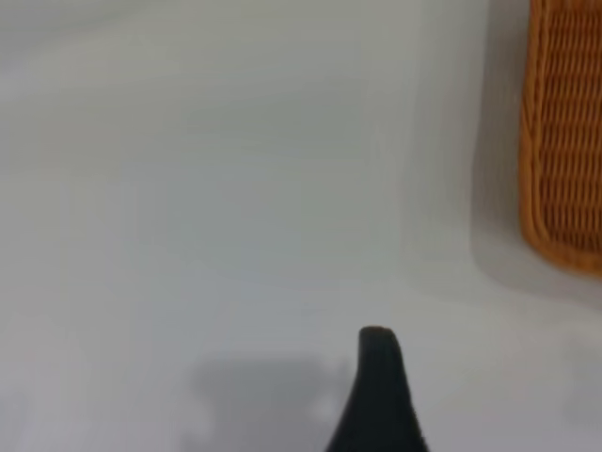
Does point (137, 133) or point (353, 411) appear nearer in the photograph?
point (353, 411)

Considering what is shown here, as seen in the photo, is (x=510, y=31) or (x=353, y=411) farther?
(x=510, y=31)

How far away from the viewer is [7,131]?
521 mm

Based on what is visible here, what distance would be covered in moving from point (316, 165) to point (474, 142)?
0.14 meters

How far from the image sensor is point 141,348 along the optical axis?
1.544 feet

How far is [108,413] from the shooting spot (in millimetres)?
458

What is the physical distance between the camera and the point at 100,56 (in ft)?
1.77

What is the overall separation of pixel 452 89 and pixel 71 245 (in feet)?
1.19

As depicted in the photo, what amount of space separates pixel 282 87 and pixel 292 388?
0.27 m

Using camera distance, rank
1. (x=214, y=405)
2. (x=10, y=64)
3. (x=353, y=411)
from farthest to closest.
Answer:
(x=10, y=64) > (x=214, y=405) > (x=353, y=411)

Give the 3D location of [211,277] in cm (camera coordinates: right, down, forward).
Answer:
(-8.1, 3.7, 48.5)

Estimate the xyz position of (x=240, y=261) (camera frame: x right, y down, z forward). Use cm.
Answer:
(-5.7, 2.4, 48.9)

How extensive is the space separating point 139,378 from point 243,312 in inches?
3.79

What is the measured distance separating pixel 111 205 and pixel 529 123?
0.35 meters

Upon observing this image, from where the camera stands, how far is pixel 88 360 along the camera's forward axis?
1.537 ft

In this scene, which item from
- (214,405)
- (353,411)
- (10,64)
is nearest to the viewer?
(353,411)

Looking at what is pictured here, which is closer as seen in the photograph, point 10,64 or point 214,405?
point 214,405

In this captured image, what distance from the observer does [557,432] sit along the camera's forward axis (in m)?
0.45

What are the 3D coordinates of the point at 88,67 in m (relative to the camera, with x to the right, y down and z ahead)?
(-0.201, -0.153, 0.536)

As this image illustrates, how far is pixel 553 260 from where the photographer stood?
1.349ft

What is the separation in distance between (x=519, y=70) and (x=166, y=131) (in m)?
0.33

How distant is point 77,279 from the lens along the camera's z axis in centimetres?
48.6

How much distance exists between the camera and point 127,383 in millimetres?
464
